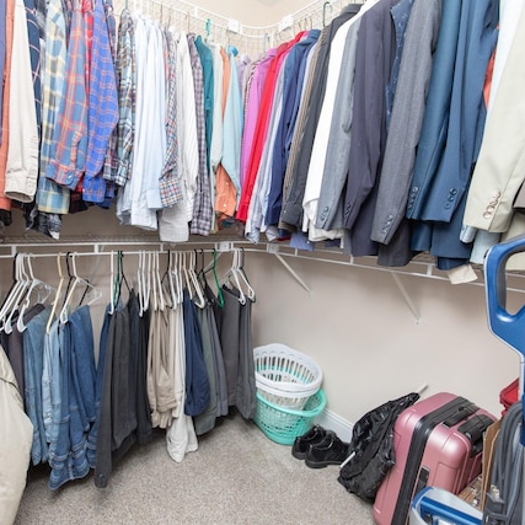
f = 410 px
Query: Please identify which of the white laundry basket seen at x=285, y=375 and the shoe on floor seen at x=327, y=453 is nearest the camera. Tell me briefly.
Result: the shoe on floor
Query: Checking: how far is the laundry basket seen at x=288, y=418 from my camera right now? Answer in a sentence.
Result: I'd estimate 2.22m.
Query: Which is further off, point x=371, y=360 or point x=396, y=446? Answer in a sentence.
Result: It would be point x=371, y=360.
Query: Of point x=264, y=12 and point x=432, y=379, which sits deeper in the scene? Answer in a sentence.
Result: The more distant is point x=264, y=12.
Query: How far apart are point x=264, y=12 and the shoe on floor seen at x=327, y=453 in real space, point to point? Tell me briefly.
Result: About 2.73m apart.
